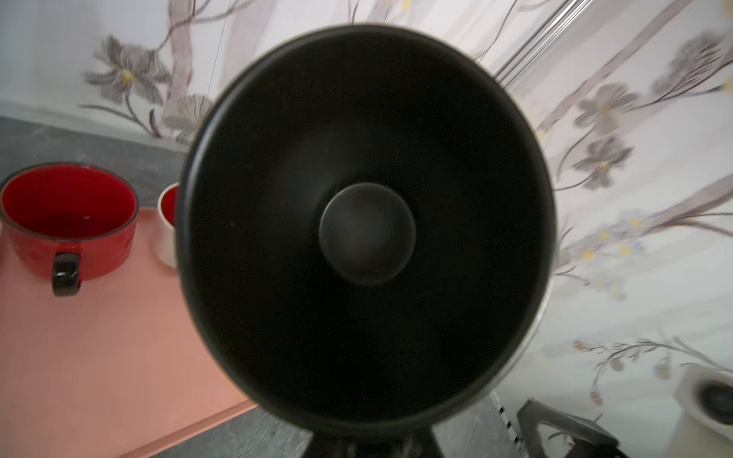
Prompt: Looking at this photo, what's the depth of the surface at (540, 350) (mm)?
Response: About 621 millimeters

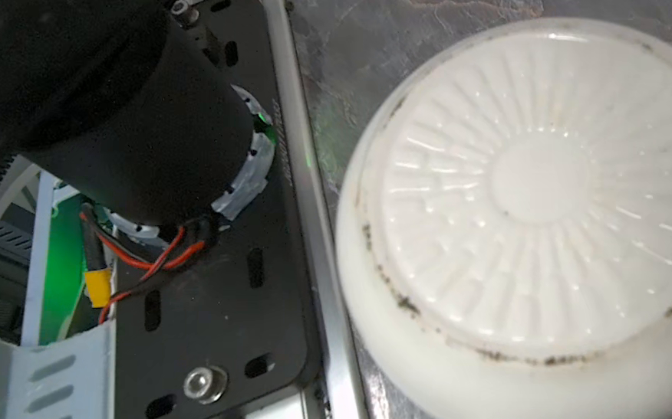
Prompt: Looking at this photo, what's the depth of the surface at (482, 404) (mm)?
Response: About 86 millimeters

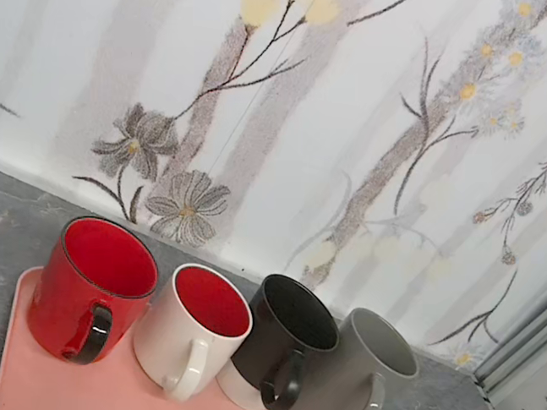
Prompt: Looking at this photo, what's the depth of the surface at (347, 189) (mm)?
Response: About 769 millimeters

